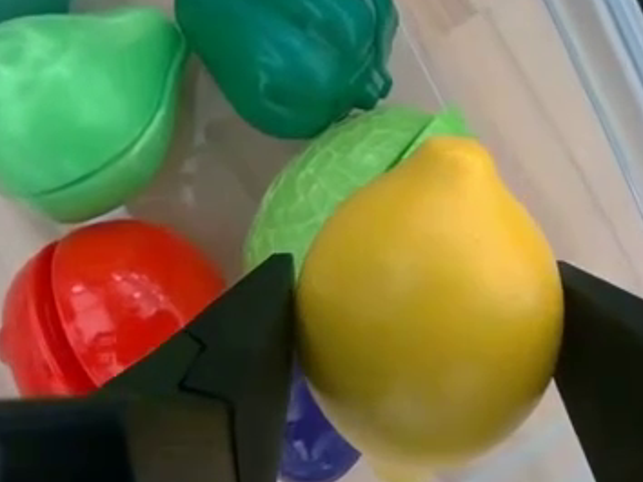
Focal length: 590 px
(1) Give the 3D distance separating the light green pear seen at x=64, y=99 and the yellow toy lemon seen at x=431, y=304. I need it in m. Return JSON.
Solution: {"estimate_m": 0.092}
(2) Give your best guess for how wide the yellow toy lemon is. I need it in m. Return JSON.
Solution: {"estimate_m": 0.045}
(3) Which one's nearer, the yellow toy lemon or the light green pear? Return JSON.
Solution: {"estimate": "yellow toy lemon"}
